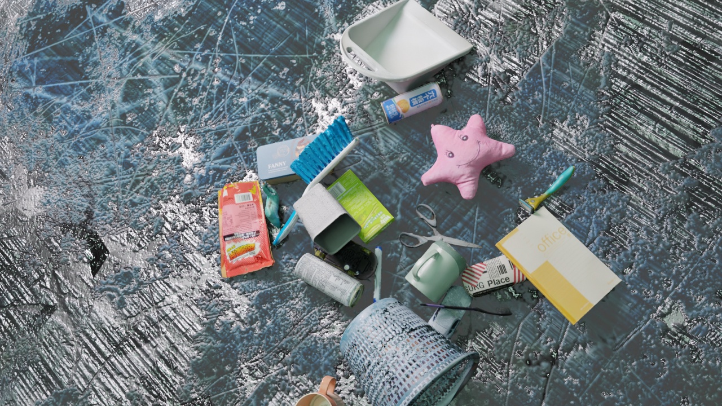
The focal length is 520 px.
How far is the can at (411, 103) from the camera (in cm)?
117.5
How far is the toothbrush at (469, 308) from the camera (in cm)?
102.4
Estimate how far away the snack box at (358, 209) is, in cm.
114.9
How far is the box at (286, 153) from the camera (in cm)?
119.3
